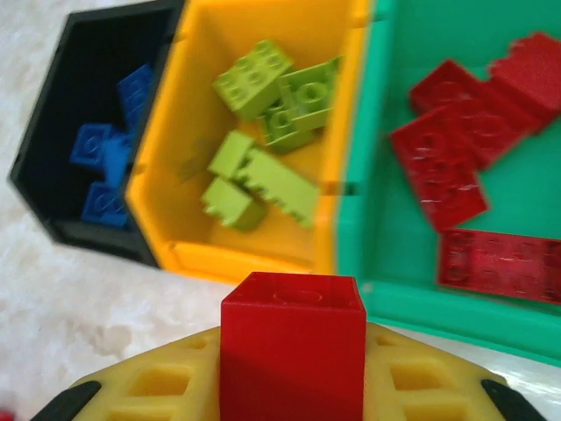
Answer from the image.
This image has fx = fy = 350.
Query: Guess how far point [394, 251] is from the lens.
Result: 21.0 cm
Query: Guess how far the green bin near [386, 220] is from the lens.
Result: 21.6 cm
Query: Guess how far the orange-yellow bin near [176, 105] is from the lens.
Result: 21.2 cm
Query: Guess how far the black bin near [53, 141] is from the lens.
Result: 26.4 cm
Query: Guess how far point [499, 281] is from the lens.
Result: 17.2 cm
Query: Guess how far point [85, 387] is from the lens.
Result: 6.1 cm
